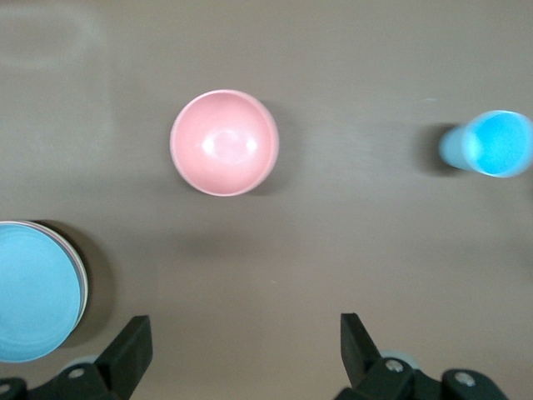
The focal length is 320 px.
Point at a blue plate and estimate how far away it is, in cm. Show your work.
Location: (42, 296)
Edge pixels: (42, 231), (42, 356)
Apparent span = 356 - 231 = 125 px
Physical span: about 18.2 cm
Depth = focal length * physical span / apparent span = 320 * 18.2 / 125 = 46.6 cm
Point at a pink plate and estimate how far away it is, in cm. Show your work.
Location: (225, 142)
Edge pixels: (170, 142), (278, 142)
Apparent span = 278 - 170 = 108 px
Physical span: about 13.9 cm
Depth = focal length * physical span / apparent span = 320 * 13.9 / 108 = 41.2 cm
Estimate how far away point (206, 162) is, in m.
0.45
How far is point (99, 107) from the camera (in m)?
0.47
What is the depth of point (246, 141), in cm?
45.1
